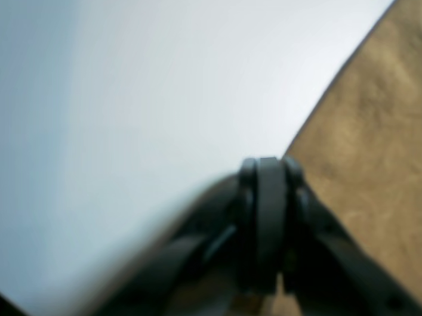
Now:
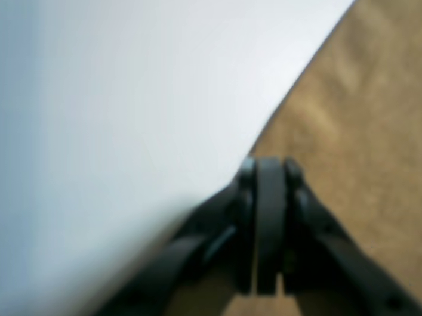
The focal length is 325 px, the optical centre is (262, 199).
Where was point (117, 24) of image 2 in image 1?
out of view
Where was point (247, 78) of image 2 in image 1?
[318, 17]
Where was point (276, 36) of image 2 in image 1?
out of view
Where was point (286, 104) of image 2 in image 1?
[360, 51]
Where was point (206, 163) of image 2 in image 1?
[266, 111]
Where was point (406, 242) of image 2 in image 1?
out of view
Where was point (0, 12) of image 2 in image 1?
out of view
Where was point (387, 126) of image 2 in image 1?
out of view
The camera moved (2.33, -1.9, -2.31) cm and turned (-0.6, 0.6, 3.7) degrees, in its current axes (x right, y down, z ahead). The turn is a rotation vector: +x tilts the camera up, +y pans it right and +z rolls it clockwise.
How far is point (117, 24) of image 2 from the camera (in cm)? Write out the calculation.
Same point in image 1: out of view, so can't triangulate
Estimated depth ≈ 14.3 cm
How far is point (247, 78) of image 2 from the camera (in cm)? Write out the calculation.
Same point in image 1: (318, 17)
Lens distortion: small
Without the rotation = (318, 17) rotated by (0.6, -0.6, -3.7) degrees = (303, 10)
Shift in y = 10 - 78 = -68 px
Pixels from centre = 10 - 199 = -189 px
Depth = (focal length * move down - pixels from centre * move ahead) / shift = (325 * (-1.9) - (-189) * (-2.31)) / (-68) = (-617.5 - 436.59) / (-68) = -1054.09 / (-68) = 15.5 cm
